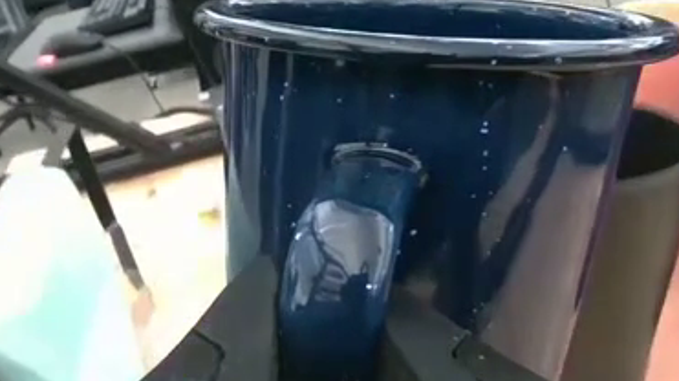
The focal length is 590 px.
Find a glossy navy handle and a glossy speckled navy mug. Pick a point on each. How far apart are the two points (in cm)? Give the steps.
Glossy navy handle: pixel (350, 224), depth ≈ 8.5 cm
Glossy speckled navy mug: pixel (427, 108), depth ≈ 9.4 cm
Gap in the image plane ≈ 2.2 cm
Depth gap = 9.4 − 8.5 = 0.9 cm
Straight-line distance = √(gap in the image plane² + depth gap²) = √(2.2² + 0.9²) = 2.4 cm
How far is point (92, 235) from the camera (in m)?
0.262
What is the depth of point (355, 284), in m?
0.081
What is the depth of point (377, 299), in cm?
8.1
